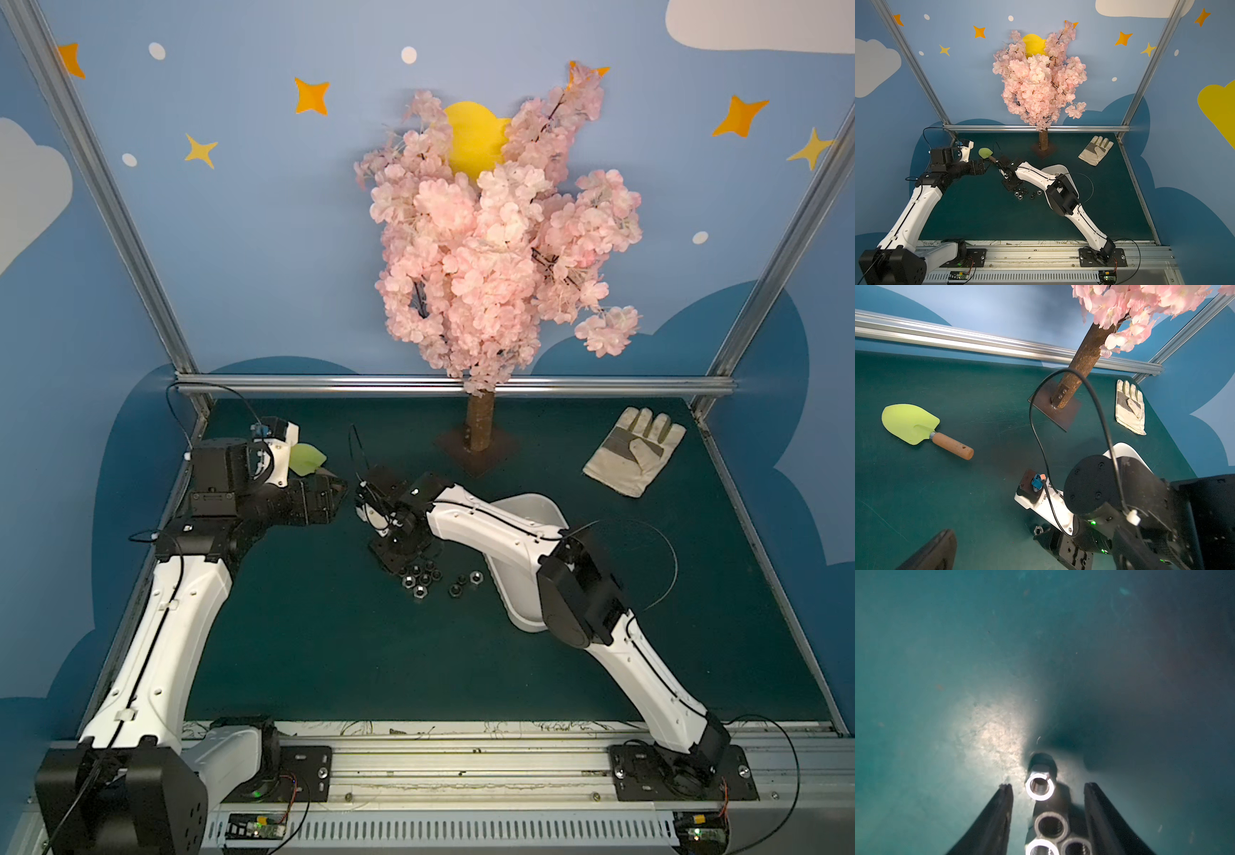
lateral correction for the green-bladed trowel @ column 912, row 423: Left
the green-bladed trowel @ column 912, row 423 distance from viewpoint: 31.0 centimetres
